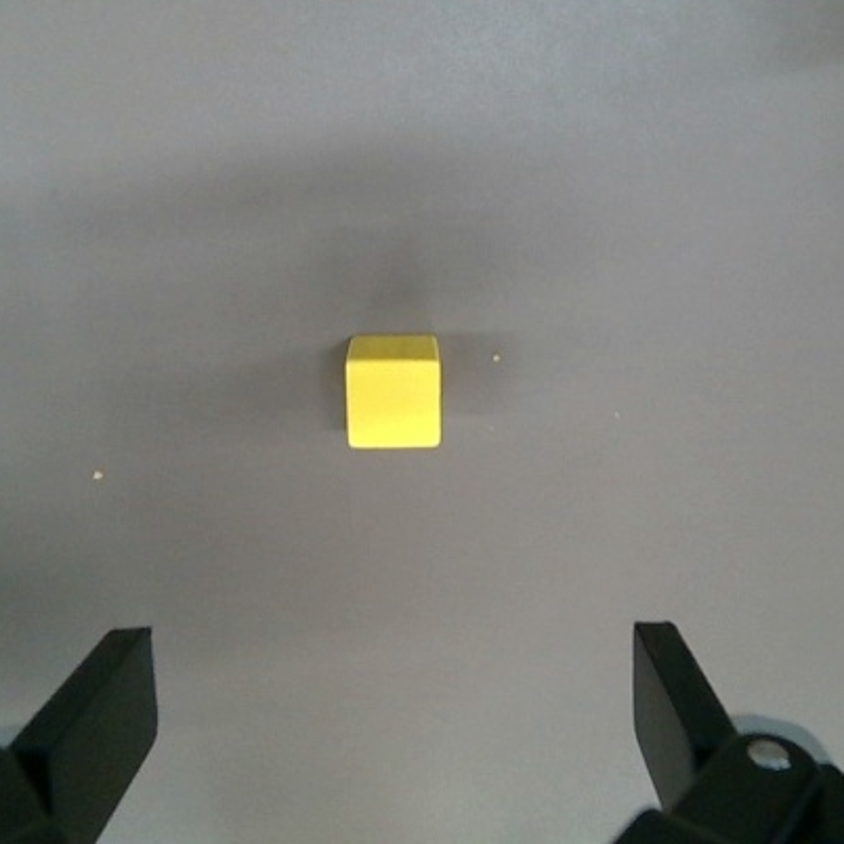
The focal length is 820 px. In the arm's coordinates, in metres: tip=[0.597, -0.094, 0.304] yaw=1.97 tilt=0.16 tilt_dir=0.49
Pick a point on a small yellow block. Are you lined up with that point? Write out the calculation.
Small yellow block: pixel (393, 372)
Where the gripper would land: (414, 300)
Gap right in the image ≈ -0.010 m
Gap up in the image ≈ -0.027 m
Image right, in the arm's axes = (cos(yaw), sin(yaw)) = (cos(1.97), sin(1.97)) = (-0.389, 0.921)
Image up, in the arm's axes = (-sin(yaw), cos(yaw)) = (-0.921, -0.389)
Move = gap right · image right + gap up · image up = -0.010 · (-0.389, 0.921) + (-0.027) · (-0.921, -0.389) = (0.029, 0.001) m
New position = tip + move = (0.597, -0.094) + (0.029, 0.001) = (0.626, -0.093) m
Distance to move = √(0.029² + 0.001²) = 0.029 m
Lined up (within 0.02 m)? 0.029 ≥ 0.02, so no
